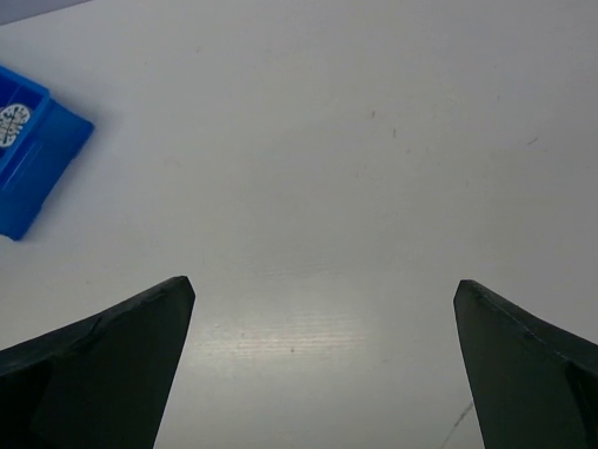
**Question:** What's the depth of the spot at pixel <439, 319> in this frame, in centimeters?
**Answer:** approx. 45.0 cm

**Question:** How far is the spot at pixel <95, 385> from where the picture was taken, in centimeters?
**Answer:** approx. 9.8 cm

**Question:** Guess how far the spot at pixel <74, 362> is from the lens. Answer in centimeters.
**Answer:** approx. 9.1 cm

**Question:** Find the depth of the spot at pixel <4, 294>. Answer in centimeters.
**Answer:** approx. 63.4 cm

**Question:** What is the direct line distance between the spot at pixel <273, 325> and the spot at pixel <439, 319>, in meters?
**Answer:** approx. 0.176 m

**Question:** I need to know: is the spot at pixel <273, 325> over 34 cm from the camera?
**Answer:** yes

